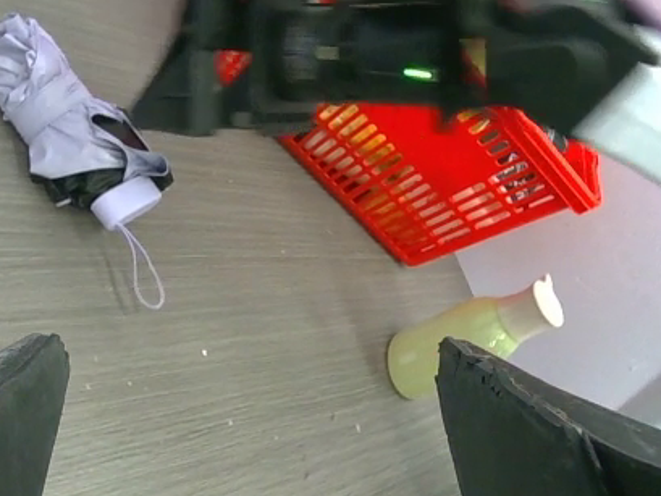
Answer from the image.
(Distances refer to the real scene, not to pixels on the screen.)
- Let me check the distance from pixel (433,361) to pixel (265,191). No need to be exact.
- Approx. 10 inches
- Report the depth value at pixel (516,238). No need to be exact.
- Approx. 37 inches
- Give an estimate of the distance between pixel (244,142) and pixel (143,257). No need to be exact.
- Approx. 9 inches
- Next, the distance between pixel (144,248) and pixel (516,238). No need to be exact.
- Approx. 23 inches
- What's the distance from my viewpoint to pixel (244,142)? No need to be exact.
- Approx. 28 inches
